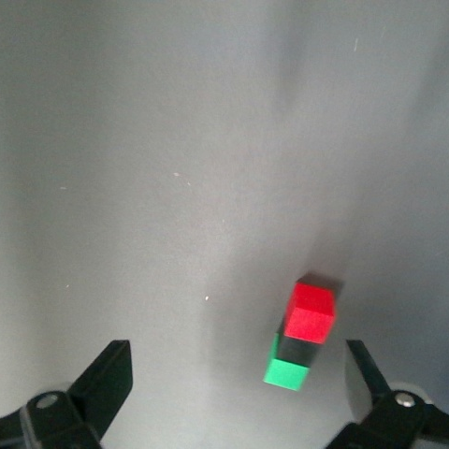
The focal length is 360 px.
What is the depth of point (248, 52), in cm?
23.0
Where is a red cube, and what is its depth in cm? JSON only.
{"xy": [311, 308], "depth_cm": 28.9}
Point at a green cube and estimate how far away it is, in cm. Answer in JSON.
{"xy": [285, 374], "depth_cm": 33.2}
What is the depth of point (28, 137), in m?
0.278
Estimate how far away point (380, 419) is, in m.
0.097
